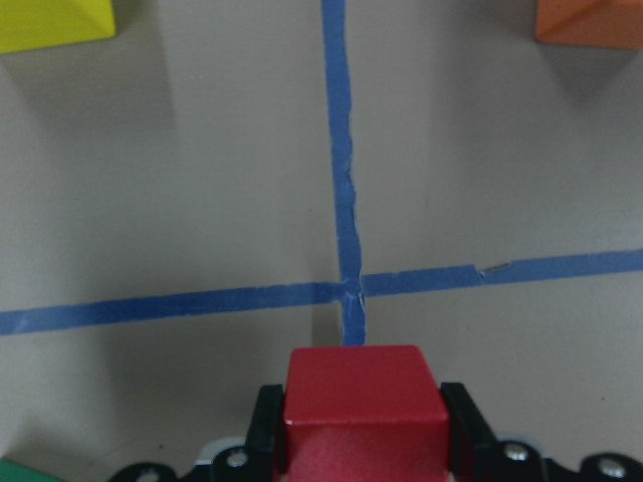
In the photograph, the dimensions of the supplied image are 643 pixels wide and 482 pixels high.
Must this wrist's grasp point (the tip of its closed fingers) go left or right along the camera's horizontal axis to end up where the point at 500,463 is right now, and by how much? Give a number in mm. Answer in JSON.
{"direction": "right", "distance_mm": 28}

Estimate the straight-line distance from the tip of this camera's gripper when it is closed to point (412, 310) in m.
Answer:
0.06

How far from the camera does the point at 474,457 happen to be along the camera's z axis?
11.8 centimetres

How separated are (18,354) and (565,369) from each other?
239 mm

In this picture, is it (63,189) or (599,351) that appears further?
(599,351)

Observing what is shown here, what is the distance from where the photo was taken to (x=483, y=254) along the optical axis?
203 millimetres

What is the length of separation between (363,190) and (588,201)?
0.325 feet

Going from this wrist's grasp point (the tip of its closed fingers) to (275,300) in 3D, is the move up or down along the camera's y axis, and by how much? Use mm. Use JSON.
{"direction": "up", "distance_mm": 33}

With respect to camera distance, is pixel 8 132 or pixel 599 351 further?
pixel 599 351

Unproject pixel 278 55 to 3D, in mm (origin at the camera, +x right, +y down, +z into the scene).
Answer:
(-18, -75, 187)

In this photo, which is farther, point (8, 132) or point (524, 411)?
point (524, 411)

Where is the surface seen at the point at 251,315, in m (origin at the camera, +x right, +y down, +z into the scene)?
(-0.031, 0.031, 0.200)

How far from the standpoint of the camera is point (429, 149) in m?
0.20

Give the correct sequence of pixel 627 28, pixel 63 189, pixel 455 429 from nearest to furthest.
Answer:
pixel 455 429, pixel 627 28, pixel 63 189

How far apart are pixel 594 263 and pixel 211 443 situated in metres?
0.19

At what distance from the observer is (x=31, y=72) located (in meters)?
0.18

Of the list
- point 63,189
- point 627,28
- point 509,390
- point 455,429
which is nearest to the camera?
point 455,429

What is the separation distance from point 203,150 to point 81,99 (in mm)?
51

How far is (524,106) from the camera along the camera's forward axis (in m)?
0.20

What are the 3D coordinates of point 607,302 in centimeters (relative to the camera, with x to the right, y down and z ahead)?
(12.7, 2.7, 20.9)

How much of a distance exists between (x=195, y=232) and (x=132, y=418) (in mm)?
86

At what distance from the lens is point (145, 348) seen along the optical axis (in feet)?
0.65

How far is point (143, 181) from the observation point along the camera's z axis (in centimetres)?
19.0

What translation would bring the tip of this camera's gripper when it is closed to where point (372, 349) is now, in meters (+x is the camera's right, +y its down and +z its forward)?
(0.005, -0.018, 0.011)

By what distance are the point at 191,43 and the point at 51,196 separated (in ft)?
0.27

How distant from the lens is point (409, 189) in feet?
0.65

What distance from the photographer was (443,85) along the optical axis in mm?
193
